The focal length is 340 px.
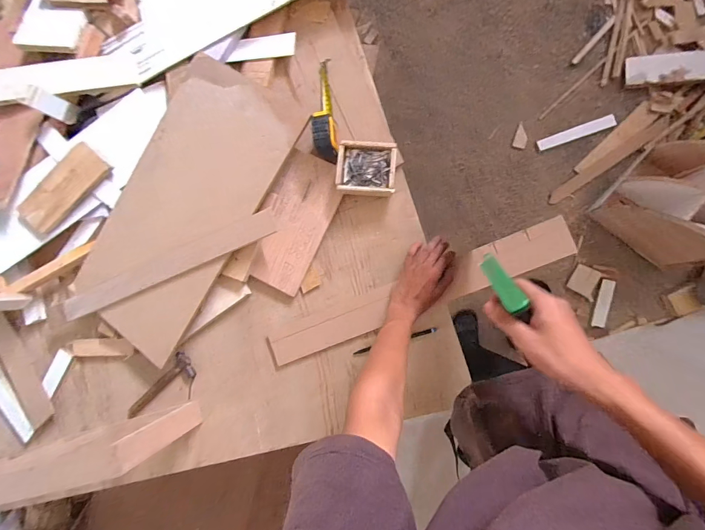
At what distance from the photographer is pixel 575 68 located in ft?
4.237

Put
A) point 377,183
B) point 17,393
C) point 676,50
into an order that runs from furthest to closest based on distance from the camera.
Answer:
point 676,50 > point 17,393 > point 377,183

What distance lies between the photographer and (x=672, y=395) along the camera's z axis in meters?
1.194

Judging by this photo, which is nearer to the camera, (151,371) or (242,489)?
(151,371)

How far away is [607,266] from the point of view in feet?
4.065

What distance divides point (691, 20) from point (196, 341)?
188.6 centimetres

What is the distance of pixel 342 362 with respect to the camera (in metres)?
0.681

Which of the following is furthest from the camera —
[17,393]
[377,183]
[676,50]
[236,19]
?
[676,50]

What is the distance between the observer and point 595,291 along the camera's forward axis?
126.0 cm

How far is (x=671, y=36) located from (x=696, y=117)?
0.304 metres

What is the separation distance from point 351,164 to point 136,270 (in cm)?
56.7

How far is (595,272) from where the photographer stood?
125.3 centimetres

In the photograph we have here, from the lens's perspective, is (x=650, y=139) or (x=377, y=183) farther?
(x=650, y=139)

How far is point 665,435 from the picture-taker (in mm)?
294

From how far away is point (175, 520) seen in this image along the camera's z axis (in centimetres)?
129.9

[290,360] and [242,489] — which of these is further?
[242,489]

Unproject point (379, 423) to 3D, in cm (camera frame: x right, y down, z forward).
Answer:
(3.0, 17.3, 37.2)

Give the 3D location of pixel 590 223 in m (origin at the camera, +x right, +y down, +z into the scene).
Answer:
(0.882, -0.155, 1.261)

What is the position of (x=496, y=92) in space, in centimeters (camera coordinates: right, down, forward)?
(57.2, -68.2, 135.2)

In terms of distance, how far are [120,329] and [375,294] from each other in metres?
0.544

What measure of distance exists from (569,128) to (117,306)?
5.079 ft

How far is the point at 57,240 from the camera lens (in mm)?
797

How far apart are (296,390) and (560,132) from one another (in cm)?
130.3
